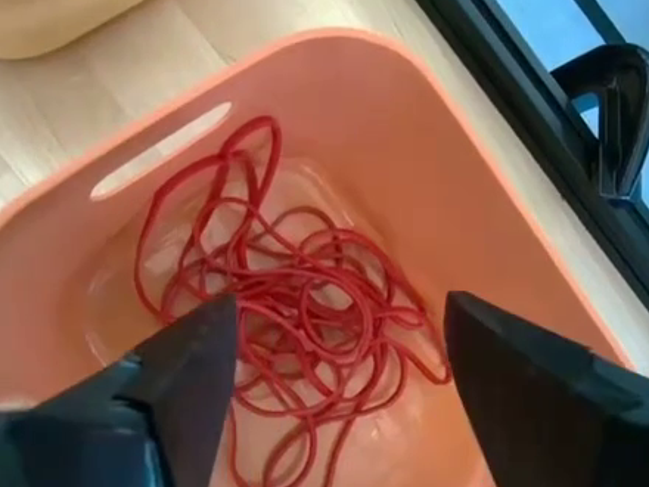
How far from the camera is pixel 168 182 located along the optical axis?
0.154 m

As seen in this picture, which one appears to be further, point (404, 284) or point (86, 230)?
point (404, 284)

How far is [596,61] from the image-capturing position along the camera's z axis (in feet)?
0.817

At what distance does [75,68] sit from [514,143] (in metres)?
0.207

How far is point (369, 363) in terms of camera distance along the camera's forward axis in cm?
20.5

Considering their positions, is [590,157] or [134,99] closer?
[134,99]

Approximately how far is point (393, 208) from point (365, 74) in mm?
62

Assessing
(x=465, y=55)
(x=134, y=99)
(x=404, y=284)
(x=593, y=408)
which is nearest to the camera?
(x=593, y=408)

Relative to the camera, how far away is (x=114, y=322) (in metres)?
0.176

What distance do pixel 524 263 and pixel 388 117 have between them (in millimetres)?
64

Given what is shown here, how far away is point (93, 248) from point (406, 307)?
0.127 metres

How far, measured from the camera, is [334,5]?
0.222 metres

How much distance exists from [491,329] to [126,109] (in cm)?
16.4

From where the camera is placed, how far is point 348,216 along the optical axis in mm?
210

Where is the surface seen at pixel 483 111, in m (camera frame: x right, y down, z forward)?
(0.079, -0.067, 0.245)

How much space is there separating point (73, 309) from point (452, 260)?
141mm

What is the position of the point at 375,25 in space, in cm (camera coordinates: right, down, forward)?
(2.4, -10.4, 22.8)

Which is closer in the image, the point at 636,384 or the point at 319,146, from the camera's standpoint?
the point at 636,384

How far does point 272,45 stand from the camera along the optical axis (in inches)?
4.90

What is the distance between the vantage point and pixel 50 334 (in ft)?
0.498

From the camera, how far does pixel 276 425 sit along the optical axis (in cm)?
19.3

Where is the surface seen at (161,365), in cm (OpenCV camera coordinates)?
(-2.4, 1.8, 6.9)

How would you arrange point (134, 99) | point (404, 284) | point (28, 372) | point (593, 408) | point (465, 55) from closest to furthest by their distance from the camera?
point (593, 408) → point (28, 372) → point (134, 99) → point (404, 284) → point (465, 55)
